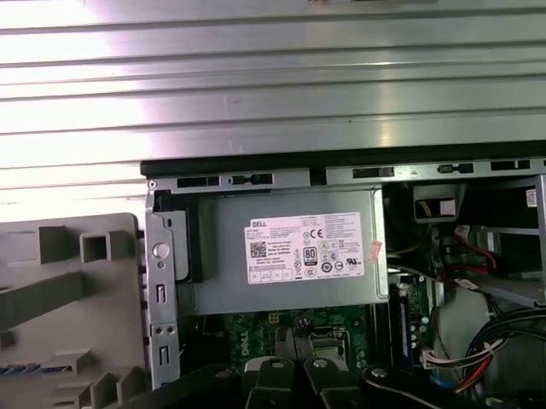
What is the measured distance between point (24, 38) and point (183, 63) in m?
0.184

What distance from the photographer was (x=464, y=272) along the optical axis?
32.8 centimetres

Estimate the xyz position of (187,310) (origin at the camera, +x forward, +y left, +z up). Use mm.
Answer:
(219, 55, -66)

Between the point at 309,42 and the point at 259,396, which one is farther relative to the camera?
the point at 309,42

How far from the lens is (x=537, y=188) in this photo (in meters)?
0.227

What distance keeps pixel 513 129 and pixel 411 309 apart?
242 mm

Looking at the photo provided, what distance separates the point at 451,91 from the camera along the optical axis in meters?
0.389

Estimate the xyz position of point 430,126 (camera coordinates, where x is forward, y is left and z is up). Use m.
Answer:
(0.388, -0.183, 0.095)

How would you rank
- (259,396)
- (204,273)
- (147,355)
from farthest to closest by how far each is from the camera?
(147,355) → (204,273) → (259,396)

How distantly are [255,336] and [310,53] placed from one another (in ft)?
1.061

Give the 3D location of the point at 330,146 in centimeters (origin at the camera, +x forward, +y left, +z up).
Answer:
(38.4, -6.7, 7.1)

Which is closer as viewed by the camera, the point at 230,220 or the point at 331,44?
the point at 230,220

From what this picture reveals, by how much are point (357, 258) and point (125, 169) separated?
0.280m

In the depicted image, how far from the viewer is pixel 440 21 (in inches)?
15.36

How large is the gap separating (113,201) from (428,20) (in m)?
0.418

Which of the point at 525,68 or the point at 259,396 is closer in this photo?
the point at 259,396

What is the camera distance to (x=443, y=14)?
39.0 cm

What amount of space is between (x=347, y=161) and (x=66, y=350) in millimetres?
361

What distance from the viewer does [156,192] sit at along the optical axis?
0.697 ft

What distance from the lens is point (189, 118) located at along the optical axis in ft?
1.250

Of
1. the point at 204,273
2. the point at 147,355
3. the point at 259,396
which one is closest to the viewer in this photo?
the point at 259,396

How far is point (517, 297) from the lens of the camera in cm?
24.9

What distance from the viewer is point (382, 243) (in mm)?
224
